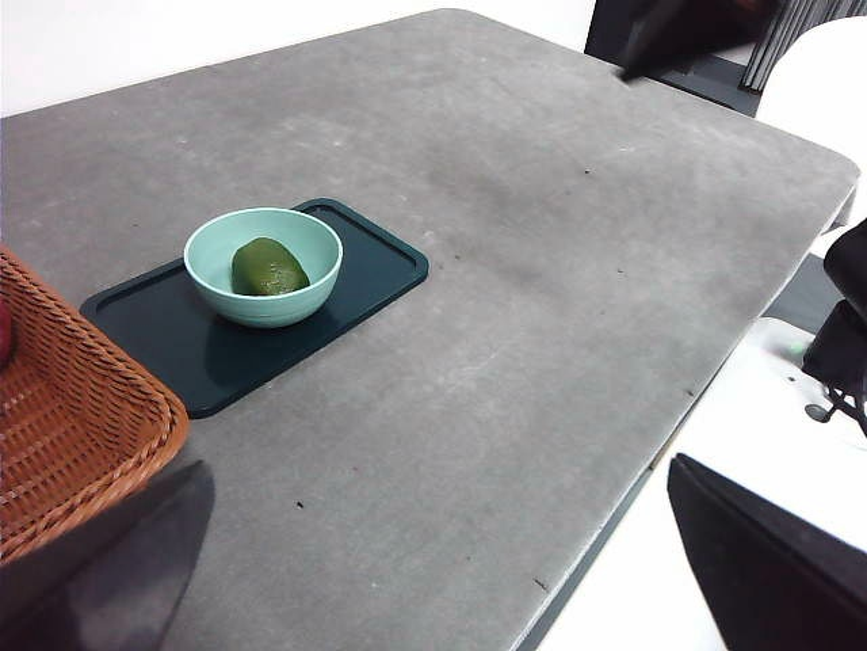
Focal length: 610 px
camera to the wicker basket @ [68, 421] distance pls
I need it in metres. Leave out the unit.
0.41
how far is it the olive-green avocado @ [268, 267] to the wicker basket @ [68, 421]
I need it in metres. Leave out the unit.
0.18
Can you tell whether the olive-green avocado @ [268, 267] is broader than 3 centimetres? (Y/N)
Y.
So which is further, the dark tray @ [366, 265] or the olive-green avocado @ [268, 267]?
dark tray
